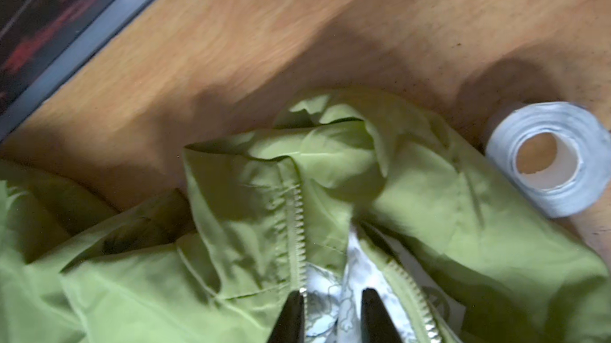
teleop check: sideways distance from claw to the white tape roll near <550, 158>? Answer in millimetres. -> Roughly 126 mm right.
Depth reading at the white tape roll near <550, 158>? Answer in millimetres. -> 167 mm from the camera.
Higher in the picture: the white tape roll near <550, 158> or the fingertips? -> In the picture, the white tape roll near <550, 158> appears higher than the fingertips.
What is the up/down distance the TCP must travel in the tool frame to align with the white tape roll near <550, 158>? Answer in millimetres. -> 2 mm up in the tool frame.
